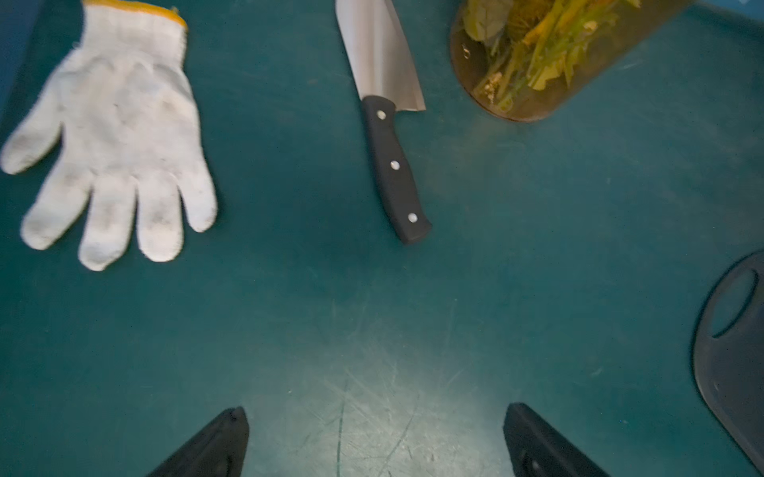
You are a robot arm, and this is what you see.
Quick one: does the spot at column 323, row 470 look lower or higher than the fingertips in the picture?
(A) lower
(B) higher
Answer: A
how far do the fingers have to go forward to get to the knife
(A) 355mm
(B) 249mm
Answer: B
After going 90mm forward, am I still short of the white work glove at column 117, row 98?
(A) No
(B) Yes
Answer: B
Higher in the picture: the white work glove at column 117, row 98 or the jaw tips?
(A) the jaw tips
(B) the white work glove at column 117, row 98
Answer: B
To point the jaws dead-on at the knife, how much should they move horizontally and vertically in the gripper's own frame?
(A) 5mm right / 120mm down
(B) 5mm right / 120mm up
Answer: B
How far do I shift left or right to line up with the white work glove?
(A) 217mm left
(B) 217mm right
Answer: A
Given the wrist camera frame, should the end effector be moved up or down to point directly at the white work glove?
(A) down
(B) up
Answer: B
